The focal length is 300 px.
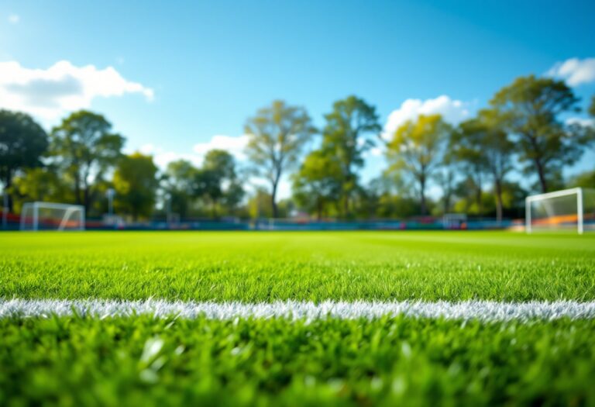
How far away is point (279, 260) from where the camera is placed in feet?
12.5

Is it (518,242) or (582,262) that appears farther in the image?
(518,242)

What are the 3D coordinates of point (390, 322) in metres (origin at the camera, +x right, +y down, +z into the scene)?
(0.38, 0.49, 1.23)

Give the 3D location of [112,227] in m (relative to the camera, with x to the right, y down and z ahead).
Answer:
(-20.25, 2.63, 32.72)

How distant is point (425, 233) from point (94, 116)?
38.5 metres

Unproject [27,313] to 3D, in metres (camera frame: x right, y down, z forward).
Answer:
(-1.22, 0.50, 1.35)

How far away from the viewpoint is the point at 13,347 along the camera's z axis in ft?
3.08

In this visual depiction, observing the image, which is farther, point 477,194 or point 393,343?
point 477,194

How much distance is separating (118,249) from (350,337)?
6169mm

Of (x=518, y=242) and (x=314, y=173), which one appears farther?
(x=314, y=173)

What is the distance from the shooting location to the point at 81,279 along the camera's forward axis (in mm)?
2283

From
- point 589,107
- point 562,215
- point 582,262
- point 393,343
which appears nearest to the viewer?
point 393,343

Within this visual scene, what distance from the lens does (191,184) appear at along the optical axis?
48.8 metres

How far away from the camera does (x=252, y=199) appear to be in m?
62.5

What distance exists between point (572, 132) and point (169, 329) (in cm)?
3730

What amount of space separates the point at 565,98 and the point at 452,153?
34.6 feet

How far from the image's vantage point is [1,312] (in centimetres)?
136

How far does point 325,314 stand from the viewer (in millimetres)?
1332

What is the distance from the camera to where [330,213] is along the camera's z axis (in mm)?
40656

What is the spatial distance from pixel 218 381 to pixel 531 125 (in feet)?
120

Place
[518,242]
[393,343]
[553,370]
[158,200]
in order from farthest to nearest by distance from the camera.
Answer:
[158,200]
[518,242]
[393,343]
[553,370]

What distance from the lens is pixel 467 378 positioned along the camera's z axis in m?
0.73

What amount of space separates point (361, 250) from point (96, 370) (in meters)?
5.37
